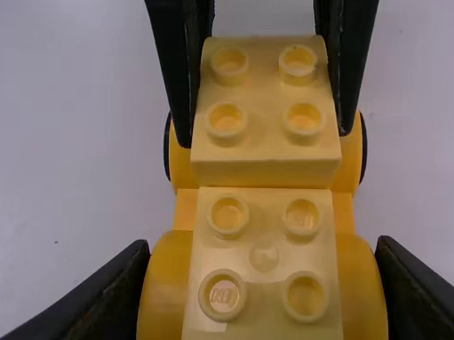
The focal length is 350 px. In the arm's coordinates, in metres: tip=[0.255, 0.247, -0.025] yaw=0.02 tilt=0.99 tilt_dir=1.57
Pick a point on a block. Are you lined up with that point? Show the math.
Block: at (265, 281)
Going straight down, the gripper lands at: (263, 258)
Error right in the image ~ 0.000 m
Error up in the image ~ -0.009 m
Image right, in the arm's axes = (cos(yaw), sin(yaw)) = (cos(0.02), sin(0.02)) = (1.000, 0.020)
Image up, in the arm's axes = (-sin(yaw), cos(yaw)) = (-0.020, 1.000)
Move = error right * image right + error up * image up = 0.000 * (1.000, 0.020) + (-0.009) * (-0.020, 1.000) = (0.000, -0.009) m
Goal = tip + move = (0.255, 0.247) + (0.000, -0.009) = (0.255, 0.238) m
Distance to move = sqrt(0.000**2 + (-0.009)**2) = 0.009 m
Lined up (within 0.02 m)? 0.009 < 0.02, so yes
